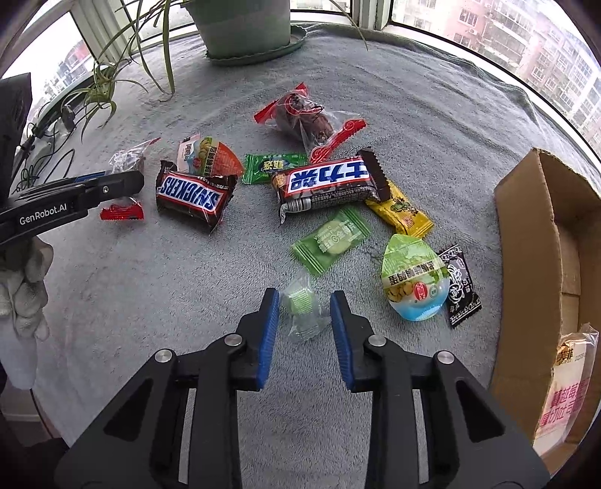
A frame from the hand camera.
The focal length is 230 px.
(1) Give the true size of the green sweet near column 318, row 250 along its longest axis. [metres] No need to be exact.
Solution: 0.05
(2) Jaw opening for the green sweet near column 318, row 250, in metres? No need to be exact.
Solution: 0.02
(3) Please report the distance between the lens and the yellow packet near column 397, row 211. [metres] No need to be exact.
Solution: 0.14
